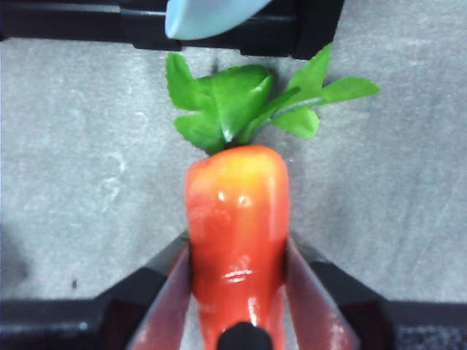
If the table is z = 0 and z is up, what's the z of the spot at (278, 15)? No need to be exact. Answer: approx. 23 mm
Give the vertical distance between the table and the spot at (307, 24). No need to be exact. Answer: approx. 22 mm
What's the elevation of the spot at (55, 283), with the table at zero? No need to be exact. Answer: approx. 0 mm
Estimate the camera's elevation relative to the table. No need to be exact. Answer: approx. 149 mm
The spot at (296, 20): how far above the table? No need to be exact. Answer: approx. 22 mm
